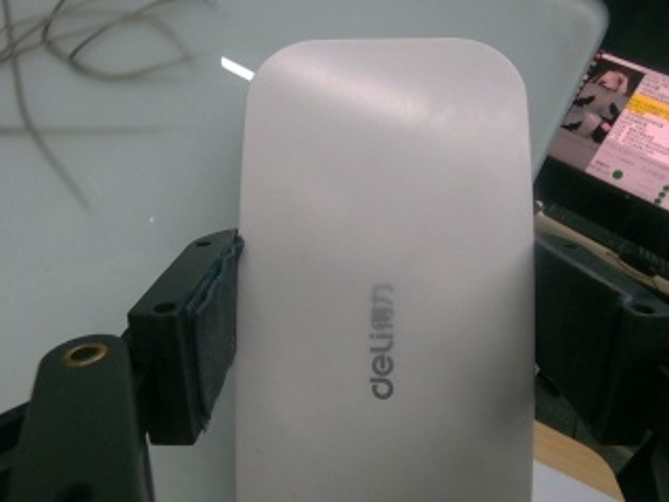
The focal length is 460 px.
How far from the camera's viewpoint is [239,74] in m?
0.129

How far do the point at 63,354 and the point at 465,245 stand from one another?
75 mm

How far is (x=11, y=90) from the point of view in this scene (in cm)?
13.0

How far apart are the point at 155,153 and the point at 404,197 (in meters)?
0.075

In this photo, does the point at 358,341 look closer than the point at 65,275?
Yes

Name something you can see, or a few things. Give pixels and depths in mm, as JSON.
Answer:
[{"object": "white eraser", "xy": [387, 260], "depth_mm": 96}]

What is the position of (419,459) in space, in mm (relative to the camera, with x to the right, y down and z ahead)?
(17, 42, 92)

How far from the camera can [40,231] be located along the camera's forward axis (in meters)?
0.131

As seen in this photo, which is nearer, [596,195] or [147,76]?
[147,76]

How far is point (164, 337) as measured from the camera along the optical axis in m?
0.070

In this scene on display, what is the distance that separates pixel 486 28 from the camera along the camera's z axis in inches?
4.89

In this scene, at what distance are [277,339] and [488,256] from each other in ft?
0.157

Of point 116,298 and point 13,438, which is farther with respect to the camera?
point 116,298

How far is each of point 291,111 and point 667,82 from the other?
5.143ft

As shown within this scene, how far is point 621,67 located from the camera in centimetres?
131.0

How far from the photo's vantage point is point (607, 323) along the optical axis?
0.243 ft

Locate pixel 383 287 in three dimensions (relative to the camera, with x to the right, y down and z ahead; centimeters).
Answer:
(1.0, 0.8, 9.6)

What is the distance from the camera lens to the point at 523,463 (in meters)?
0.090
